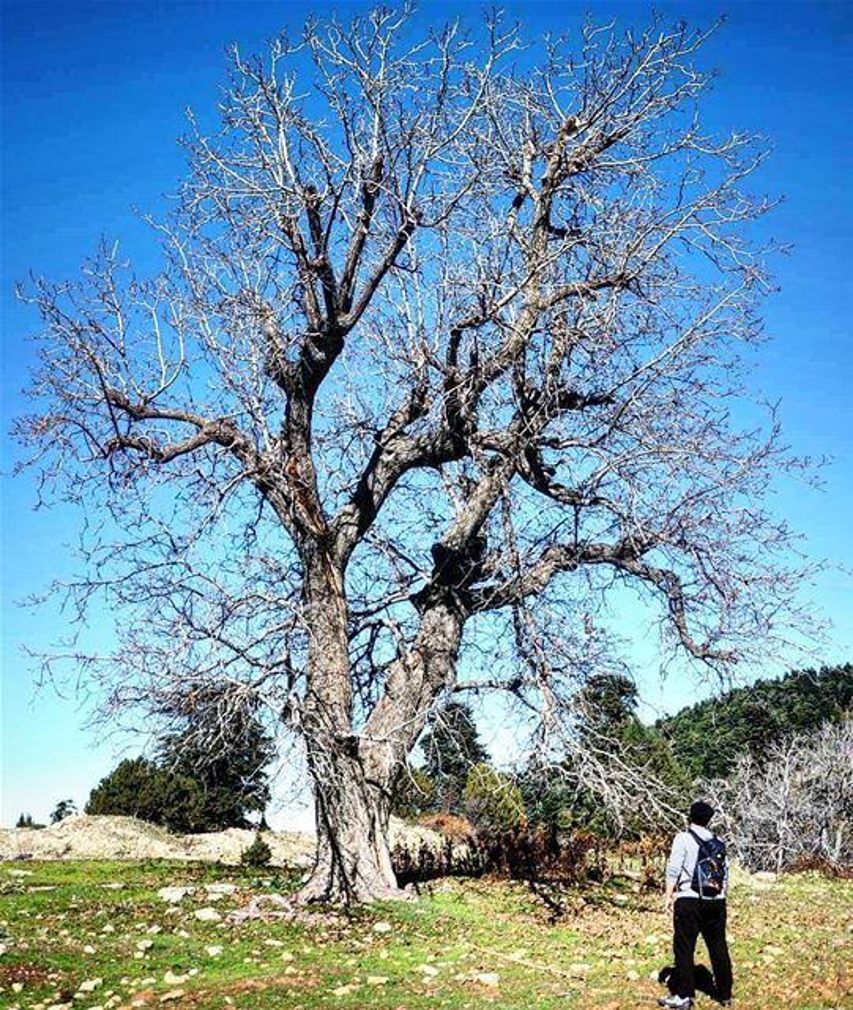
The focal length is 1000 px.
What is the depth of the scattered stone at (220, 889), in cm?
1212.5
